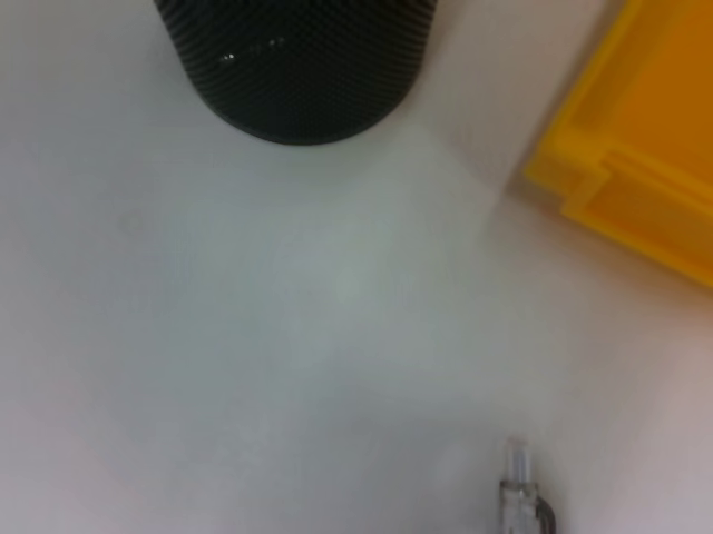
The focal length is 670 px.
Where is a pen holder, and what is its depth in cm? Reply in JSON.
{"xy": [295, 67], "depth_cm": 16.3}
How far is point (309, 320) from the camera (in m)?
0.200
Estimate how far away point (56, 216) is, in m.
0.203
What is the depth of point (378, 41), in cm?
16.4
